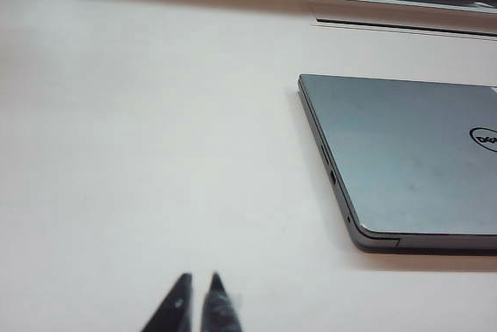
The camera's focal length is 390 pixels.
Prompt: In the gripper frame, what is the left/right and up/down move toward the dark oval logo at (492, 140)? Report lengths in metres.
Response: right by 0.240 m and down by 0.107 m

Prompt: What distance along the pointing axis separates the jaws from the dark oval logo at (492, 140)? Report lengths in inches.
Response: 10.0 in

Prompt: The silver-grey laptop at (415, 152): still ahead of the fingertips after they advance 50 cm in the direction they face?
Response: no

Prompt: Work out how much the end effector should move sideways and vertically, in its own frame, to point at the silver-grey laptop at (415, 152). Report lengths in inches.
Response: right by 6.2 in and down by 4.0 in

